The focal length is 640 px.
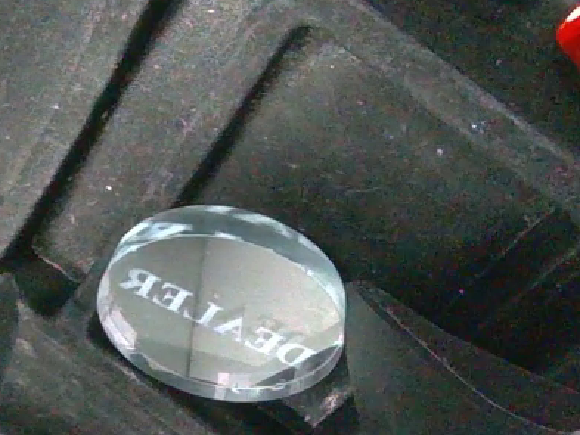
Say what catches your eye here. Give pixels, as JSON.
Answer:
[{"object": "clear dealer button", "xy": [222, 303]}]

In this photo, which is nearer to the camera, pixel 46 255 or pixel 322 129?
pixel 322 129

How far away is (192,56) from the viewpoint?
142mm

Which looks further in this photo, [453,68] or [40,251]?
[40,251]

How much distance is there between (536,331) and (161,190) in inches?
3.27

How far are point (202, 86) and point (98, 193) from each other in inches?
1.60

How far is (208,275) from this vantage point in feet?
0.445

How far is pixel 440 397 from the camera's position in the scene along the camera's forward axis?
0.092 metres

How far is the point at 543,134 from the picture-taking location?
12.1 cm

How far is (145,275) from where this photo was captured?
0.137 meters

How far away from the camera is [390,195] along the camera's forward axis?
0.486ft

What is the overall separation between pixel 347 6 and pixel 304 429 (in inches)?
4.34

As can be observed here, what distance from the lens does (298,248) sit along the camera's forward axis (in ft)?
0.451

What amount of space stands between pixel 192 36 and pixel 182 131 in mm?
22

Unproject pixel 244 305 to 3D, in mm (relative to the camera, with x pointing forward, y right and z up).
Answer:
(139, -10, -19)

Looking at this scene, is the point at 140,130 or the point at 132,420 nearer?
the point at 140,130

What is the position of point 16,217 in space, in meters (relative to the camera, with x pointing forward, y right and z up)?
(0.151, -0.068, 0.000)

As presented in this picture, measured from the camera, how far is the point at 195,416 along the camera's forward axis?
0.160 metres
